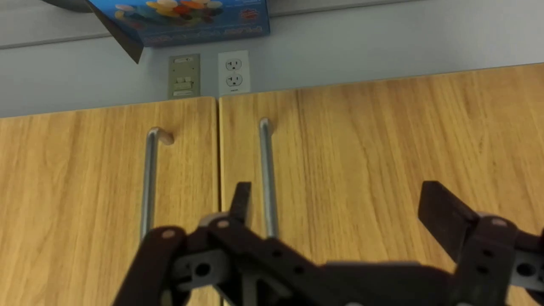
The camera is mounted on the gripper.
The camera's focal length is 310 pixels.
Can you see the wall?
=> Yes.
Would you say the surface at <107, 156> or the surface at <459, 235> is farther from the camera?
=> The surface at <107, 156>.
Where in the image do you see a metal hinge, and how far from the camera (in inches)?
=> I can't spot any metal hinge.
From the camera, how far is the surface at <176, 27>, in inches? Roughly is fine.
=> 24in.
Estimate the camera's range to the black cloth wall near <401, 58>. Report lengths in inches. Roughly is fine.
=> The camera can't see the black cloth wall from here.
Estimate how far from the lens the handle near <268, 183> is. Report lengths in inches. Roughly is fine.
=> 9in.
